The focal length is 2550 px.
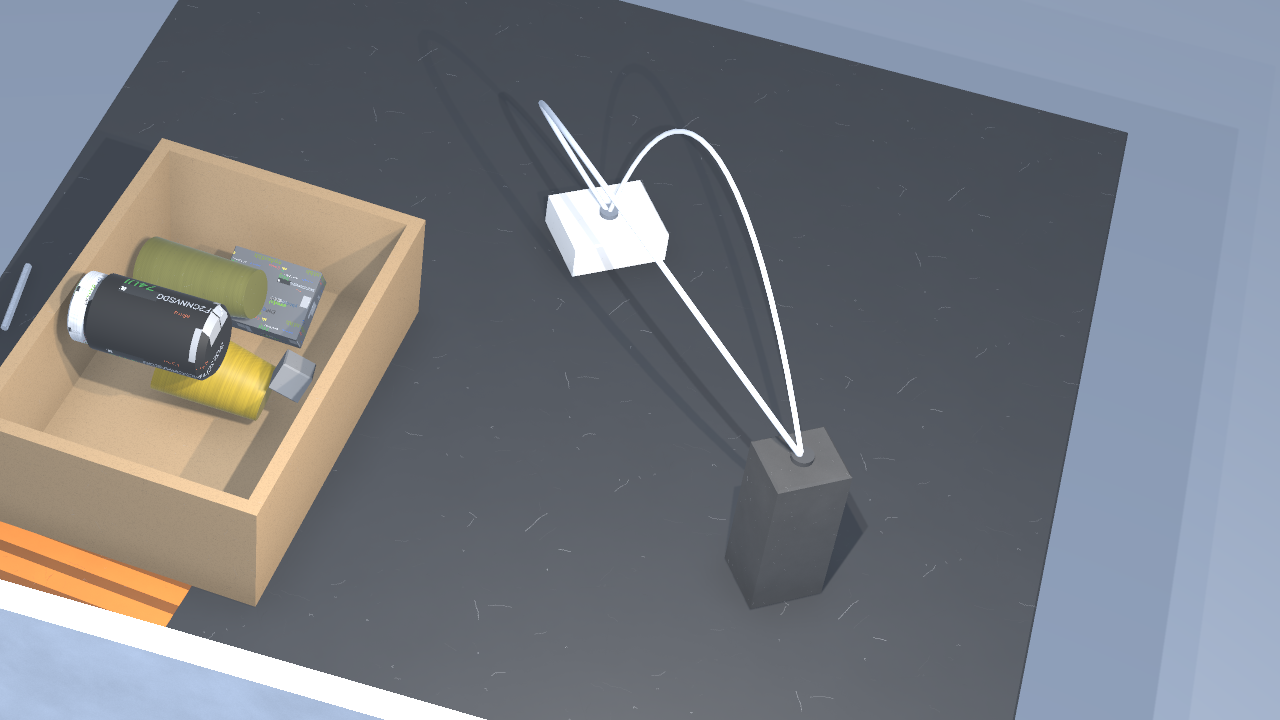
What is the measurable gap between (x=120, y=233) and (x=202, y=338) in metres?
0.189

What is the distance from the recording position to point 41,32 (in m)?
3.569

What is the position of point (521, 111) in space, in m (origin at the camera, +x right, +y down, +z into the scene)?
(-0.122, -0.255, 2.622)

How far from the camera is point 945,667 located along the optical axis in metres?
2.192

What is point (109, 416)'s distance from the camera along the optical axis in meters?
2.270

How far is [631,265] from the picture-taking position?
248.2 centimetres

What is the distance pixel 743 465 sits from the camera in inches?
91.50

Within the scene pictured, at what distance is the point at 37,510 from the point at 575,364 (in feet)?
1.707

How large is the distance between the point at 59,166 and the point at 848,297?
1341mm

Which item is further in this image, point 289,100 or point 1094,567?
point 1094,567

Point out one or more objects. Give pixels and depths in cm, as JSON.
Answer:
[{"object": "cup", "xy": [202, 276], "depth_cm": 230.3}, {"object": "block", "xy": [292, 376], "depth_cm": 221.8}]

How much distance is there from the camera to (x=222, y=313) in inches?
85.64

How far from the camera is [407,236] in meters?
2.304

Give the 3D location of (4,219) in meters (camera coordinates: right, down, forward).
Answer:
(-0.825, -0.182, 3.310)

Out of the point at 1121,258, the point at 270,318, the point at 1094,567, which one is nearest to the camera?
the point at 270,318

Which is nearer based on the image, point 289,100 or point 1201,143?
point 289,100

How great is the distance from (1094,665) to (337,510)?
114.7 centimetres

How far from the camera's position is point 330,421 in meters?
2.205
